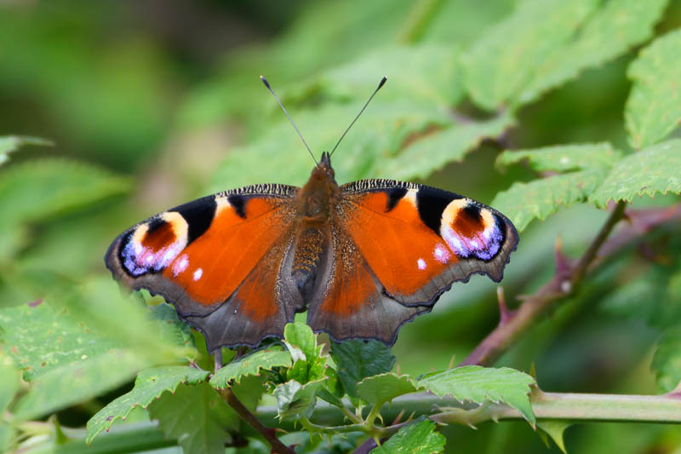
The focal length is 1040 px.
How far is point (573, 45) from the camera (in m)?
0.182
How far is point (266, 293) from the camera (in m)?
0.144
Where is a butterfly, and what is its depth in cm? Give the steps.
Position in the image: (312, 255)
Edges: (111, 268), (517, 241)
Apparent size = √((517 - 111)² + (268 - 241)²) = 407 px
True size ≈ 5.6 cm
Depth = focal length × true size / apparent size = 1040 × 5.6 / 407 = 14.3 cm
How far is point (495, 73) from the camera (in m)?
0.184
